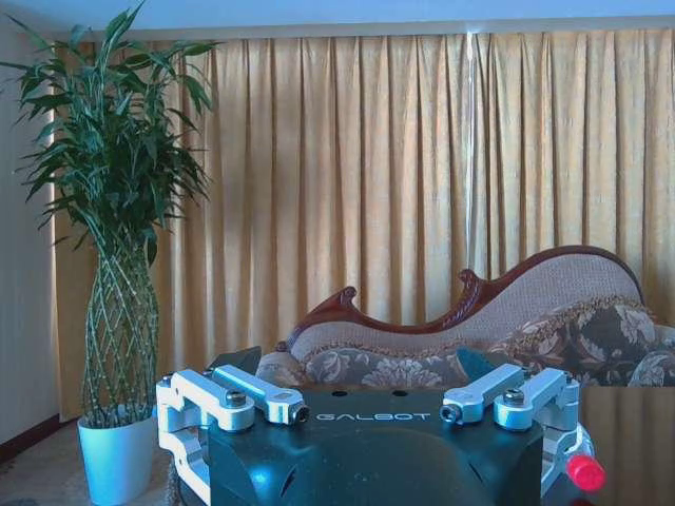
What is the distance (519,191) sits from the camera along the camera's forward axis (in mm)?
2493

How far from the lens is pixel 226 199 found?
8.251 ft

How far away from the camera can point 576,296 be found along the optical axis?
5.972 ft

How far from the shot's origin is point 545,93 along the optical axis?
8.134ft

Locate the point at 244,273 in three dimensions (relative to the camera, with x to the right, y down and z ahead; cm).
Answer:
(-58.1, 9.0, 253.3)

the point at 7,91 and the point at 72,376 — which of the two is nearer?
the point at 7,91

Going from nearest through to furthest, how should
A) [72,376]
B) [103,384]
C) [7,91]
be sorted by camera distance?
[103,384] < [7,91] < [72,376]

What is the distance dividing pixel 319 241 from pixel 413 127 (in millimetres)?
889

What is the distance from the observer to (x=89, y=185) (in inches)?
67.90

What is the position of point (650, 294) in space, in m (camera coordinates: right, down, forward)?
(1.843, 0.212, 2.443)

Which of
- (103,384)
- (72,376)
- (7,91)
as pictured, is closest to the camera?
(103,384)

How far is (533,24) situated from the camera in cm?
237.9

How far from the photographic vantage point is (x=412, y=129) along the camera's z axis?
2469 millimetres

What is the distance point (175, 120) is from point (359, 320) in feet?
5.411

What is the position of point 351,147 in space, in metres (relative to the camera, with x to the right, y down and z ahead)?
(0.073, -0.669, 2.482)

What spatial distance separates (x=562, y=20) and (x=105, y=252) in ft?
8.760

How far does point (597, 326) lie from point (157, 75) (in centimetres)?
217.2

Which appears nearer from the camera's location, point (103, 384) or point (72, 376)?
point (103, 384)

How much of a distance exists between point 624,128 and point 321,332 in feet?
7.159

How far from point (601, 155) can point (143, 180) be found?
252.2cm

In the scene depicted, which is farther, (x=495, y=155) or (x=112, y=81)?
(x=495, y=155)

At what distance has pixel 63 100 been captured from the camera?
1720 millimetres

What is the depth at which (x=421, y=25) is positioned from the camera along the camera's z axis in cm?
235.0
